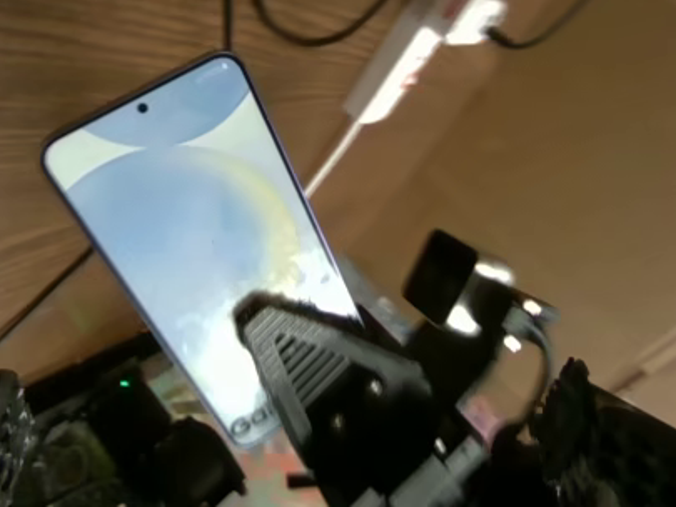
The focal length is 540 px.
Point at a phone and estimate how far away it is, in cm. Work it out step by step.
Position in the image: (169, 172)
Edges: (133, 298), (310, 210)
Apparent span = sqrt((310 - 133)^2 + (298 - 210)^2) = 198 px
Actual span ≈ 7.2 cm
Depth = focal length * actual span / apparent span = 540 * 7.2 / 198 = 19.6 cm
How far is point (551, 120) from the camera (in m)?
0.756
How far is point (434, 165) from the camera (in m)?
0.865
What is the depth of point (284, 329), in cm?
21.5
